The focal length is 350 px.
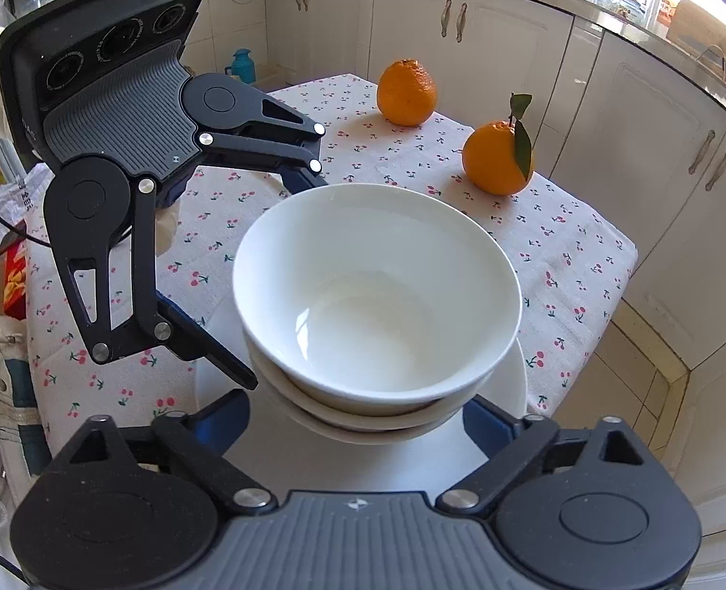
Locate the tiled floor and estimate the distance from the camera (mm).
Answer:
(644, 368), 849 mm

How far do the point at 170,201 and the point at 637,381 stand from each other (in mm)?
1199

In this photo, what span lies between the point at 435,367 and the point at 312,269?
6.5 cm

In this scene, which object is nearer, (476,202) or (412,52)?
(476,202)

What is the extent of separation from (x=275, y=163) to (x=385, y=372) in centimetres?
12.0

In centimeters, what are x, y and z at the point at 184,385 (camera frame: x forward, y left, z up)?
(20.9, 11.9, -5.9)

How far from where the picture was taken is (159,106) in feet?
0.436

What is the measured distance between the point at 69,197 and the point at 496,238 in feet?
1.075

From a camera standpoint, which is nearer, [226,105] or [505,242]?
[226,105]

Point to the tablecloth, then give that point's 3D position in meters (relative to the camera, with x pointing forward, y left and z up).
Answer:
(559, 254), at (0.312, -0.195, 0.042)

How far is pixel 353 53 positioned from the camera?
48.47 inches

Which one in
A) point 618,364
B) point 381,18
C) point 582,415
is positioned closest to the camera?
point 582,415

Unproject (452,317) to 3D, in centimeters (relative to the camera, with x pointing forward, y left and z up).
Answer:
(13.5, -3.5, -0.8)

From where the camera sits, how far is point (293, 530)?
0.045 metres

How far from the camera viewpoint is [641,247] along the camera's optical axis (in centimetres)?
76.7

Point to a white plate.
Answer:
[514, 382]

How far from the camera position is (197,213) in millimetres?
312

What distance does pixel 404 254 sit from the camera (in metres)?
0.153

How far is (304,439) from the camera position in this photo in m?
0.183

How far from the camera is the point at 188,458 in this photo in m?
0.064
